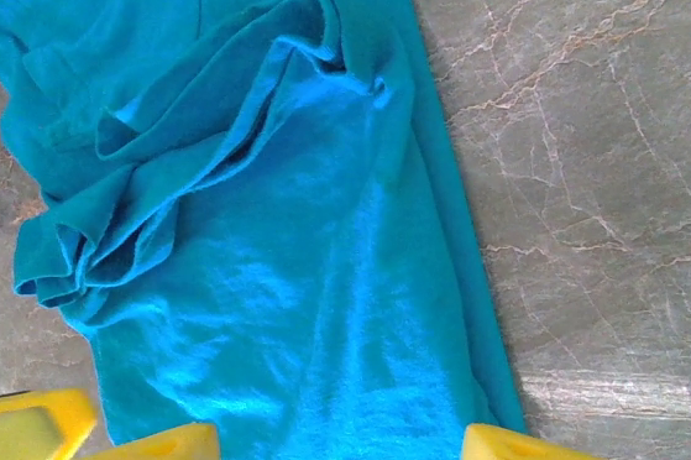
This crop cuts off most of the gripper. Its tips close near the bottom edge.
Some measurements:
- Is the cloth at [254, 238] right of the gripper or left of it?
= left
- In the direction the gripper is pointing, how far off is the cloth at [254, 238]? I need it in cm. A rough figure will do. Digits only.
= 11
